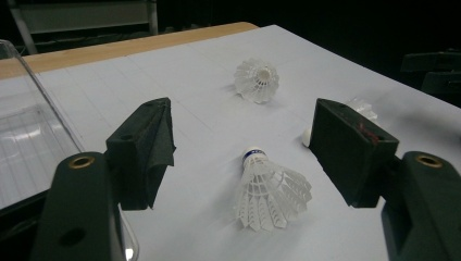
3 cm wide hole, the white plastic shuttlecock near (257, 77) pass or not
No.
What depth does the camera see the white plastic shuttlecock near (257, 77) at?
33.4 cm.
